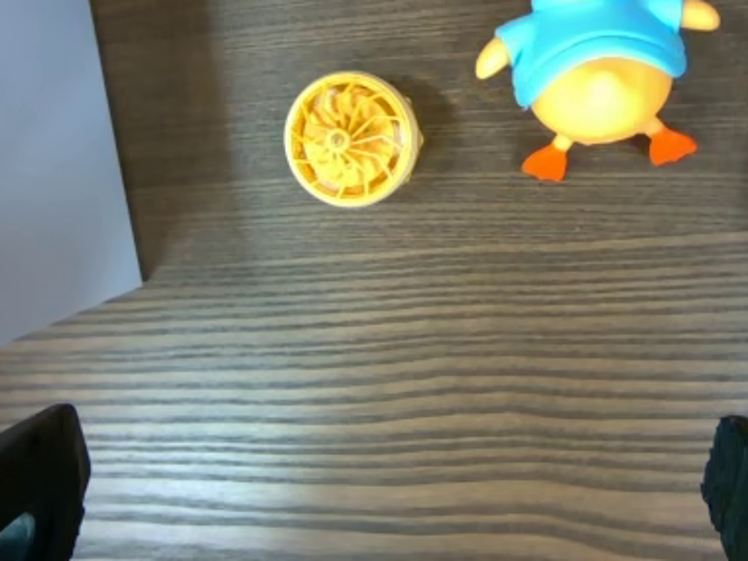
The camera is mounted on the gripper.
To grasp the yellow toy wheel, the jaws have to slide left.
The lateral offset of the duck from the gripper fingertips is 5.7 cm to the right.
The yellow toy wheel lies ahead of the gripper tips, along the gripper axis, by 15.8 cm.
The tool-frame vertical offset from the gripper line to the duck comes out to 3.1 cm up.
